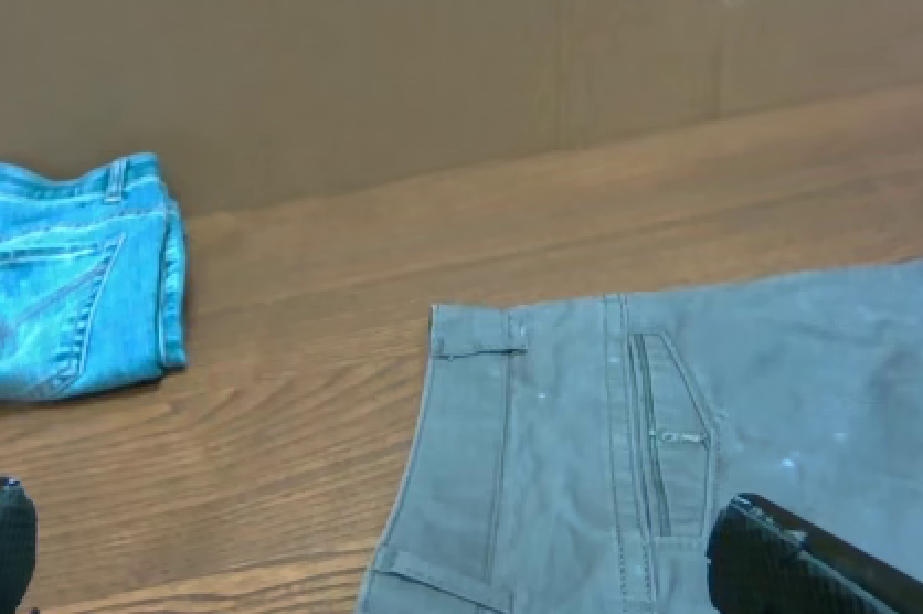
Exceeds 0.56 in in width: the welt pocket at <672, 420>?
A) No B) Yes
B)
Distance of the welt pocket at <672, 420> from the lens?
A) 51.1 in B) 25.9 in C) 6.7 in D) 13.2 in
D)
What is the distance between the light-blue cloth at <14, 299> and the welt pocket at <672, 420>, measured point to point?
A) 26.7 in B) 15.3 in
B)
